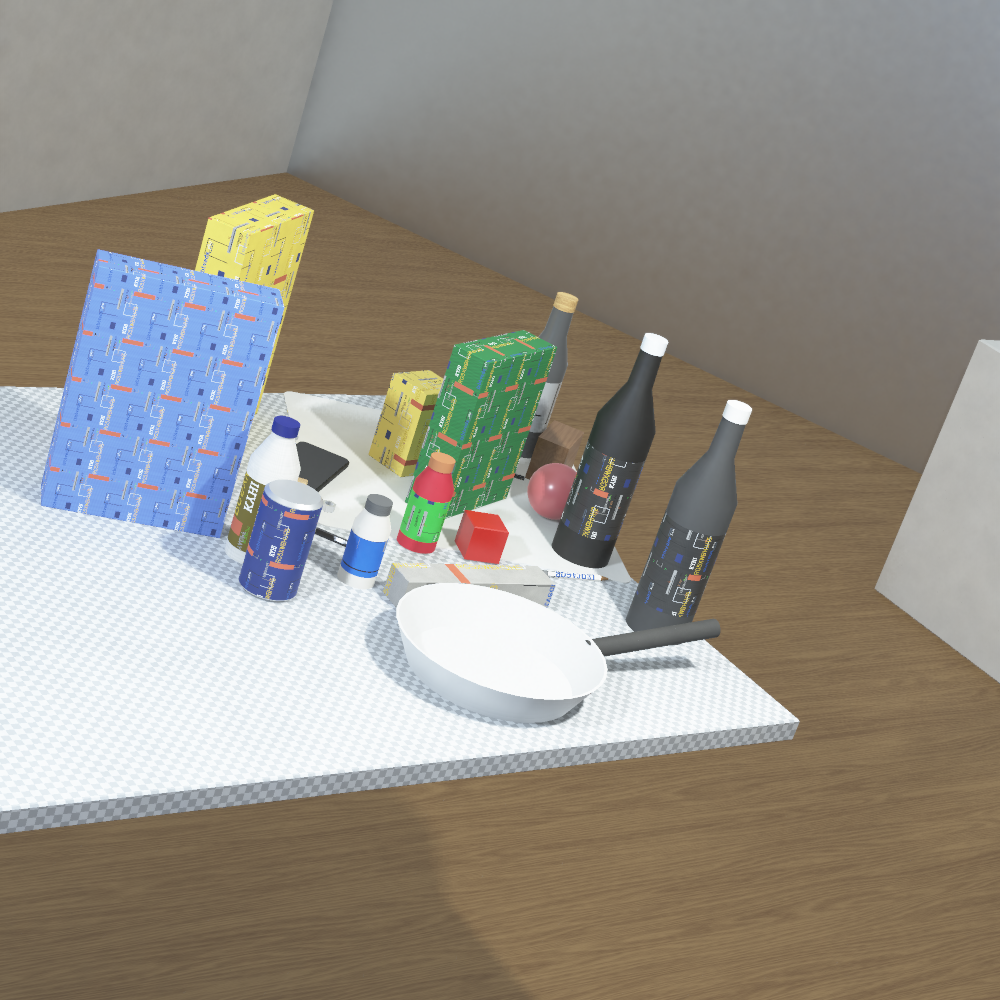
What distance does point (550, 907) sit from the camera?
11.293ft

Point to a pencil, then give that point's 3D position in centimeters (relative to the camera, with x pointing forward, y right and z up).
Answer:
[575, 576], at (259.5, 9.3, -9.4)

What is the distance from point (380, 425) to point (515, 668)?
52.2 cm

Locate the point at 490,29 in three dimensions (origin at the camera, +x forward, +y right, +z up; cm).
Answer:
(635.8, -2.9, 141.9)

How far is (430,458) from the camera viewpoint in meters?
2.503

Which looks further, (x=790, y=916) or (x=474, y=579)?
(x=790, y=916)

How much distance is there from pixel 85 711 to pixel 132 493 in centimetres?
42.2

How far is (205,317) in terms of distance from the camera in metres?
2.283

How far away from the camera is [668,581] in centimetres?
247.8

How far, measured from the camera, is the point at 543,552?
2.642 metres

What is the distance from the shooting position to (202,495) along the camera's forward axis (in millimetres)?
2378

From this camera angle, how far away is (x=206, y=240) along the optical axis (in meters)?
2.514

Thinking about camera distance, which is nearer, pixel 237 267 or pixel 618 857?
pixel 237 267

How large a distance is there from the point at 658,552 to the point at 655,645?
0.139 m

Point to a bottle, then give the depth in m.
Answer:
(691, 531), 2.451 m

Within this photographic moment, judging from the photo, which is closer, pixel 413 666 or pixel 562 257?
pixel 413 666

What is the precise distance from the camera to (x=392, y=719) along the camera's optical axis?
2154 millimetres

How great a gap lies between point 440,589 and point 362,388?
2959mm

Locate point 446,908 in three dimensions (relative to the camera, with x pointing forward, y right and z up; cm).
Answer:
(335.0, -8.5, -64.9)
